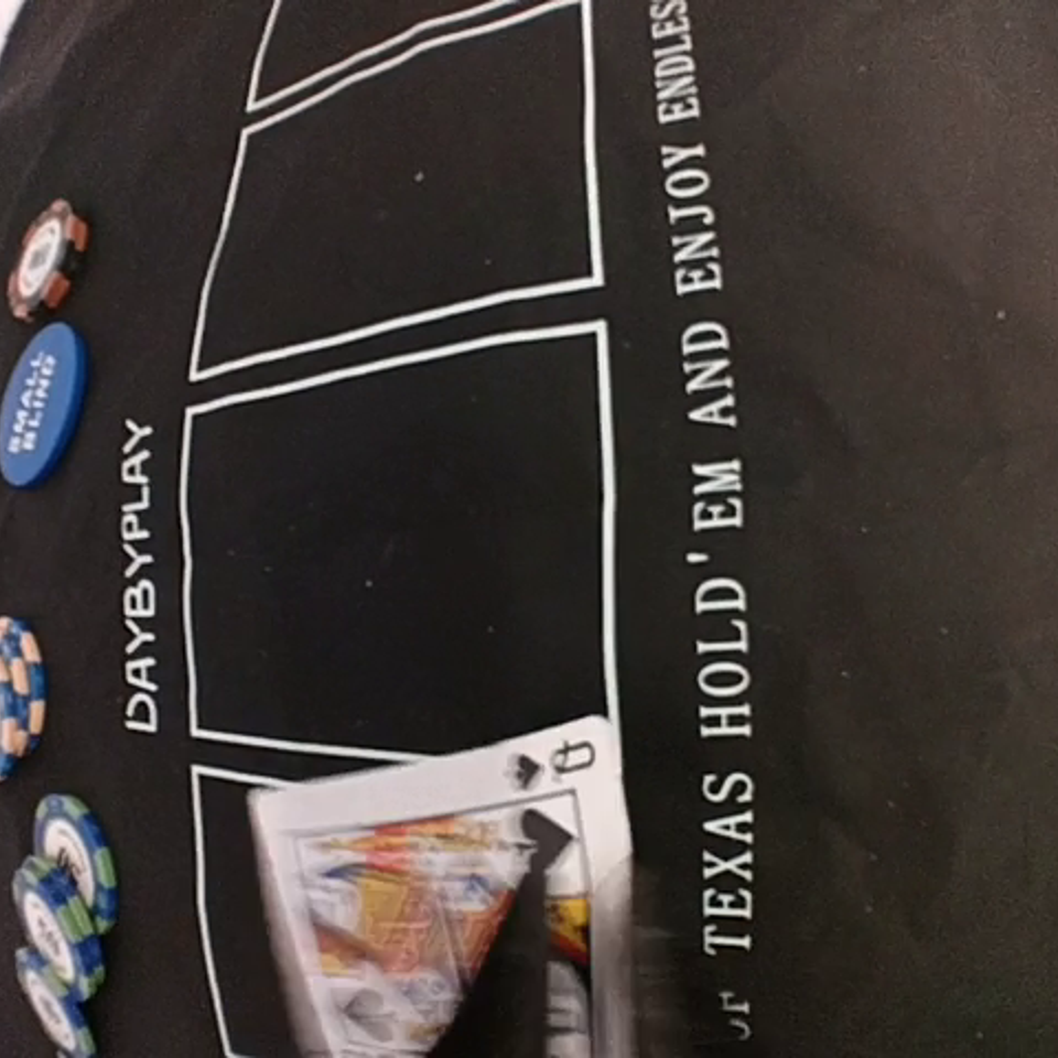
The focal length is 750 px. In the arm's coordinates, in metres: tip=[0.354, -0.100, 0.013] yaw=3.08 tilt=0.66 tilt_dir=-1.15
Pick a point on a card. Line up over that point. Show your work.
Card: at (397, 869)
Spot straight below the gripper: (614, 875)
Error right in the picture ≈ -0.039 m
Error up in the picture ≈ -0.004 m
Picture right, in the arm's axes = (cos(yaw), sin(yaw)) = (cos(3.08), sin(3.08)) = (-0.998, 0.062)
Picture up, in the arm's axes = (-sin(yaw), cos(yaw)) = (-0.062, -0.998)
Move = error right * picture right + error up * picture up = -0.039 * (-0.998, 0.062) + (-0.004) * (-0.062, -0.998) = (0.039, 0.002) m
Target = tip + move = (0.354, -0.100) + (0.039, 0.002) = (0.393, -0.098) m
Distance to move = sqrt(0.039^2 + 0.002^2) = 0.039 m
Already lined up (within 0.02 m)? 0.039 >= 0.02, so no
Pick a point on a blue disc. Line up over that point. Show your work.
Blue disc: at (45, 395)
Spot straight below the gripper: (614, 875)
Error right in the picture ≈ -0.166 m
Error up in the picture ≈ 0.097 m
Picture right, in the arm's axes = (cos(yaw), sin(yaw)) = (cos(3.08), sin(3.08)) = (-0.998, 0.062)
Picture up, in the arm's axes = (-sin(yaw), cos(yaw)) = (-0.062, -0.998)
Move = error right * picture right + error up * picture up = -0.166 * (-0.998, 0.062) + 0.097 * (-0.062, -0.998) = (0.160, -0.107) m
Target = tip + move = (0.354, -0.100) + (0.160, -0.107) = (0.514, -0.207) m
Distance to move = sqrt(0.160^2 + (-0.107)^2) = 0.192 m
Already lined up (within 0.02 m)? 0.192 >= 0.02, so no
